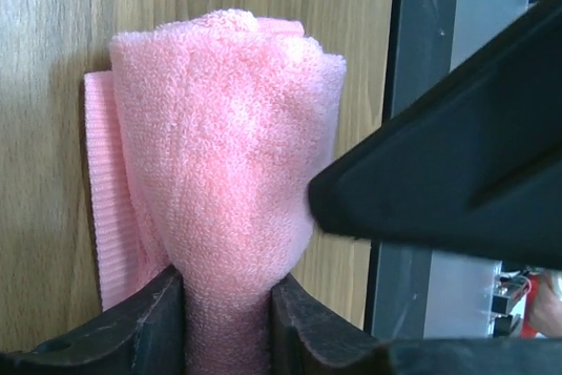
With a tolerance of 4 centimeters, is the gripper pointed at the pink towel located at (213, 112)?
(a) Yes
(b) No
(b)

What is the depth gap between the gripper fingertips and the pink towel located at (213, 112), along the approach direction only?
17 millimeters

